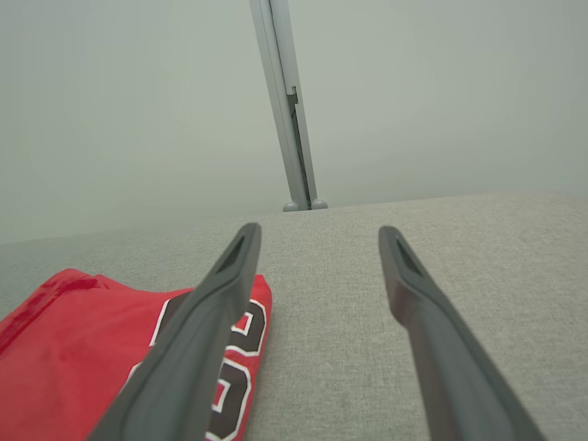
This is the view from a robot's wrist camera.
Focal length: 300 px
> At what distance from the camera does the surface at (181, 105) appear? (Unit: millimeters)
673 millimeters
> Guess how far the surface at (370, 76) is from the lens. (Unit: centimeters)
57.6 centimeters
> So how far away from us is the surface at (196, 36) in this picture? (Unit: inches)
23.5 inches
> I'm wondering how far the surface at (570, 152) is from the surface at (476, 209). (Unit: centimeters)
44.3 centimeters
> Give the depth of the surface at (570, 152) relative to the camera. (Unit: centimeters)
57.0 centimeters
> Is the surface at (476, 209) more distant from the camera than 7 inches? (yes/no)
Yes
